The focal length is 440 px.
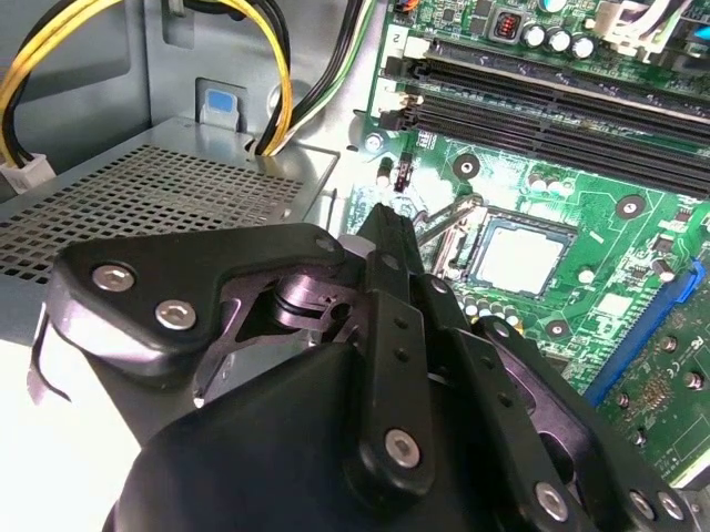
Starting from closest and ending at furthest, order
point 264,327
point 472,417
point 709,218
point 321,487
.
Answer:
point 321,487, point 472,417, point 264,327, point 709,218

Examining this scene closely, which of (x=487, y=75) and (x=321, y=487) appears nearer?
(x=321, y=487)

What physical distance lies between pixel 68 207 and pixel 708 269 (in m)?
0.264

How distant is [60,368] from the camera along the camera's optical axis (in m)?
0.071

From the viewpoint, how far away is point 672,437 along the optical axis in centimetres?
18.6

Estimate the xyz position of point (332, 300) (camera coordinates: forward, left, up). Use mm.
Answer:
(115, 6, -10)

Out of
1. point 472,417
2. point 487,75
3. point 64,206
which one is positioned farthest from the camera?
point 487,75

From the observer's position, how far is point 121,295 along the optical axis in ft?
0.223

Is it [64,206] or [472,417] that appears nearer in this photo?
[472,417]

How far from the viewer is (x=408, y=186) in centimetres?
20.8

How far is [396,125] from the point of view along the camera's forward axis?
173 mm

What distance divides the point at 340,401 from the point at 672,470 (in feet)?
0.604

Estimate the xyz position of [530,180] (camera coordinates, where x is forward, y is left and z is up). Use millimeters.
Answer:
(192, -78, 37)

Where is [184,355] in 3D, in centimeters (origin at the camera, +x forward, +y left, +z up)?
(6.6, 2.6, -1.4)

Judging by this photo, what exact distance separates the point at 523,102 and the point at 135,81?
0.175m

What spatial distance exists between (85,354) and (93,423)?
1.1 cm

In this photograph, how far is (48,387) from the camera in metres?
0.075

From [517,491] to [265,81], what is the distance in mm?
193

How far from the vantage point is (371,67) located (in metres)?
0.190

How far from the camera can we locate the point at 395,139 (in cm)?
19.7

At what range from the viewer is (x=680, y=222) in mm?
194

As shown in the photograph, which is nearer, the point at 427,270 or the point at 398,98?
the point at 398,98

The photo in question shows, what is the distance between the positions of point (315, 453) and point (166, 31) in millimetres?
205
